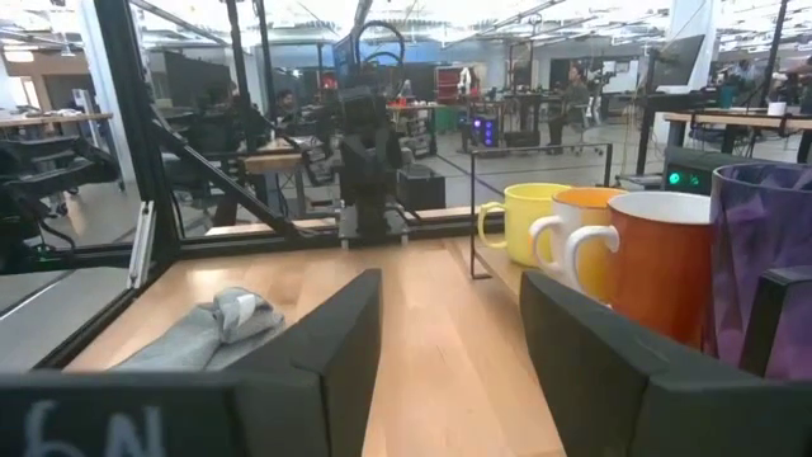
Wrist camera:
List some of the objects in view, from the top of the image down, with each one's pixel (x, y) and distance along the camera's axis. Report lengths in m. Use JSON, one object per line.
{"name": "black monitor", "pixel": [675, 64], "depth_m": 3.228}
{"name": "black monitor", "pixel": [202, 84], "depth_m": 2.907}
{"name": "yellow mug", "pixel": [524, 203], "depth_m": 0.479}
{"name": "yellow mug", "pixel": [574, 208], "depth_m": 0.396}
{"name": "purple plastic cup", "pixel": [761, 213], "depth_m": 0.234}
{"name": "orange mug", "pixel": [659, 272], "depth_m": 0.308}

